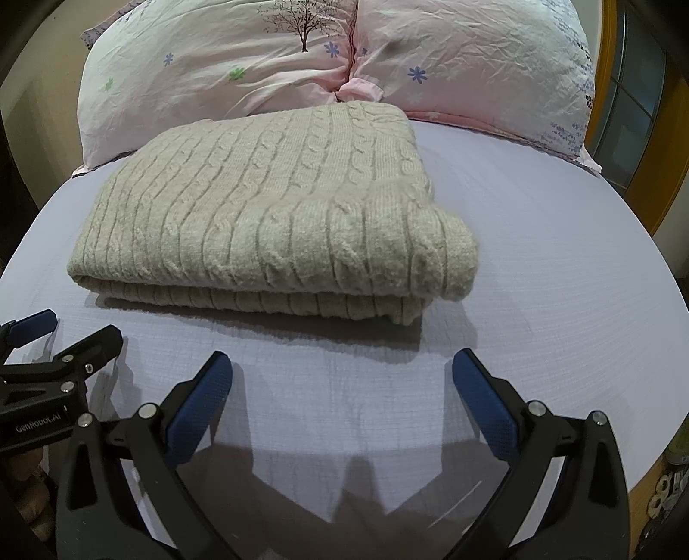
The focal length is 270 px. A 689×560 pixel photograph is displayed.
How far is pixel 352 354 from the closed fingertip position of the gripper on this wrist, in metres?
0.003

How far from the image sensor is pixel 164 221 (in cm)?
10.6

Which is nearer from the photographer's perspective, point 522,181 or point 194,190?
point 194,190

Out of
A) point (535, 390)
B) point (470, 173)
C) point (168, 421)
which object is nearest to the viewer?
point (168, 421)

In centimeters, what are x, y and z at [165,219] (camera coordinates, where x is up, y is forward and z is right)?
(3.1, 10.6, -8.8)

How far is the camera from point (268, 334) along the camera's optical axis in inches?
5.35

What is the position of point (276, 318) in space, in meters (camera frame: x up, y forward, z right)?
(-0.020, 0.141, -0.037)

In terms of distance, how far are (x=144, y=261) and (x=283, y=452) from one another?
0.117 metres

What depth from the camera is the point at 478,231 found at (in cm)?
17.9

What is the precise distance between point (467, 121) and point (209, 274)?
37.2cm

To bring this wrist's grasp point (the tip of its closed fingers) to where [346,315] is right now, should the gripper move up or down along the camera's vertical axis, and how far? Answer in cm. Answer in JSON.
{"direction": "up", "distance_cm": 2.1}

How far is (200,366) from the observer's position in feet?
0.407

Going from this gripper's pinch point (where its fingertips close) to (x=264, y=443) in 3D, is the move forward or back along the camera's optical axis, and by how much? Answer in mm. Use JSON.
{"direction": "back", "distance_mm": 25}

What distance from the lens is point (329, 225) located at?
0.307 ft

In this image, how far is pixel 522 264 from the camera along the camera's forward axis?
0.533 ft

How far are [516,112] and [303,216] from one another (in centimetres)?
37.7

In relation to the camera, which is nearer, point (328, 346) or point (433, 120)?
point (328, 346)

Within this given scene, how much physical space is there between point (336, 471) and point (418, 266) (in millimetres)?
96

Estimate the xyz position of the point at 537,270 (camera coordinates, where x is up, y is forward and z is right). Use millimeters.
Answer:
(9, 160, 146)

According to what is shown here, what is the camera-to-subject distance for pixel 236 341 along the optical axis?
0.436ft

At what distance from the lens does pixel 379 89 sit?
10.79 inches

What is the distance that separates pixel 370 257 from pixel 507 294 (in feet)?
0.374

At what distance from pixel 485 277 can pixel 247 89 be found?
337 mm

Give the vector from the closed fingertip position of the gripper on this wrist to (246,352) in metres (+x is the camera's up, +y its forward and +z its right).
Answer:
(0.000, 0.001, -0.052)

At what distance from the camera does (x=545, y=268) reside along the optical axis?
16.1 cm

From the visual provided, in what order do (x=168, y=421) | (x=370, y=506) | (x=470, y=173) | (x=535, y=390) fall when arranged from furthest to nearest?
(x=470, y=173) → (x=535, y=390) → (x=370, y=506) → (x=168, y=421)
